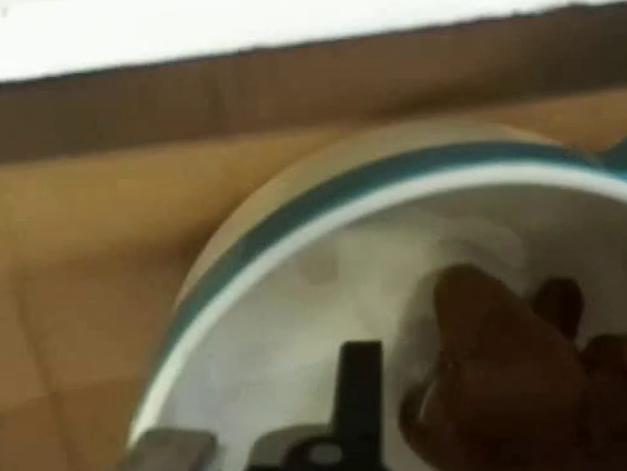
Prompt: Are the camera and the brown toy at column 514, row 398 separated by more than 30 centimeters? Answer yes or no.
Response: no

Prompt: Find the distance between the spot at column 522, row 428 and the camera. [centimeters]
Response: about 16.3 centimeters

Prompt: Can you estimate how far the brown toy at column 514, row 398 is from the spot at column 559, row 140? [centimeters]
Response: about 6.6 centimeters

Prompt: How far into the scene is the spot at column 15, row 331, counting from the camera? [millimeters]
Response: about 219 millimeters

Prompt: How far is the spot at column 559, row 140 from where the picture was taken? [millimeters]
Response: about 201 millimeters

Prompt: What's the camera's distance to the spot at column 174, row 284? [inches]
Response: about 8.4 inches

